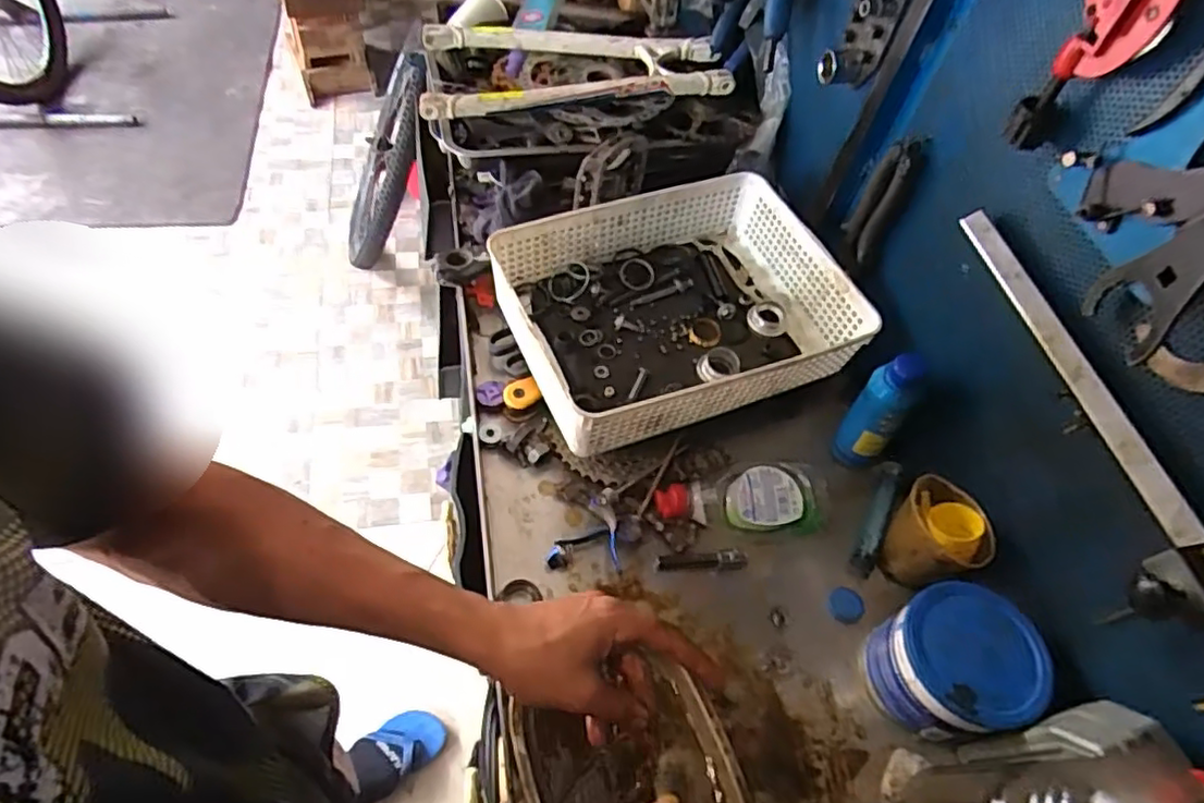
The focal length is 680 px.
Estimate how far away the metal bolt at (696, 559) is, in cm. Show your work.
Endpoints: (656, 562), (747, 559)
Real span ≈ 8.5 cm
Apparent span = sqrt((747 - 656)^2 + (562 - 559)^2) = 91 px
Distance from the camera = focal length * real span / apparent span = 680 * 8.5 / 91 = 63.5 cm
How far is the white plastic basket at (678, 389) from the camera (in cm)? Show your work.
Endpoints: (521, 355), (830, 252)
Real span ≈ 34.0 cm
Apparent span = sqrt((830 - 521)^2 + (355 - 252)^2) = 326 px
Distance from the camera = focal length * real span / apparent span = 680 * 34.0 / 326 = 70.9 cm
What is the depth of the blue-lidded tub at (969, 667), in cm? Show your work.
Endpoints: (860, 657), (1052, 658)
Real span ≈ 15.4 cm
Apparent span = sqrt((1052 - 860)^2 + (658 - 657)^2) = 192 px
Distance from the camera = focal length * real span / apparent span = 680 * 15.4 / 192 = 54.5 cm
